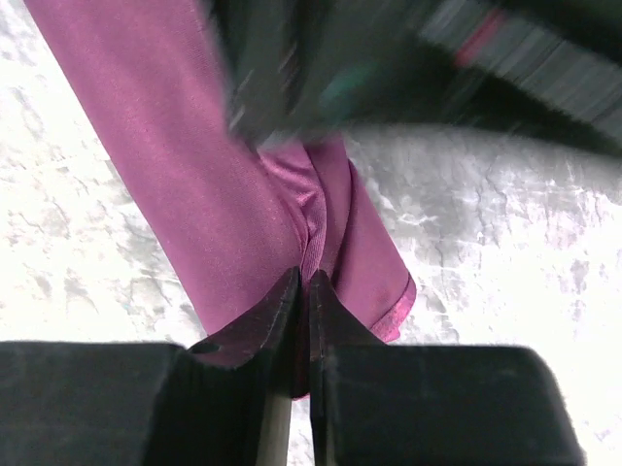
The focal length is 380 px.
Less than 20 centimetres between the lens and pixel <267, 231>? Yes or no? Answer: Yes
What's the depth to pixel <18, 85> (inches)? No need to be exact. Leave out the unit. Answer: 6
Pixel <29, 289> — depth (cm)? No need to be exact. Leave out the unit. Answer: 16
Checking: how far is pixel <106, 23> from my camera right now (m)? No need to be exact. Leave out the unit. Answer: 0.14
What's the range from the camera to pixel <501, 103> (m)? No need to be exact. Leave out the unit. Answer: 0.07
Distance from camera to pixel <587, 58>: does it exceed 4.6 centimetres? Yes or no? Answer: Yes
